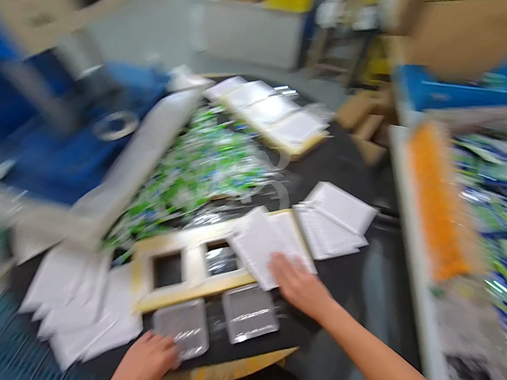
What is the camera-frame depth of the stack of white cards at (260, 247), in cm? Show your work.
Opposite edges: (237, 224), (278, 285)
Real size across the view ≈ 18.1 cm
Apparent size = sqrt((278 - 237)^2 + (285 - 224)^2) = 73 px
Focal length ≈ 220 px
Depth = focal length * real size / apparent size = 220 * 18.1 / 73 = 54.5 cm
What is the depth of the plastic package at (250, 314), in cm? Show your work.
Opposite edges: (241, 286), (255, 337)
Real size across the view ≈ 12.0 cm
Apparent size = sqrt((255 - 241)^2 + (337 - 286)^2) = 53 px
Depth = focal length * real size / apparent size = 220 * 12.0 / 53 = 49.8 cm
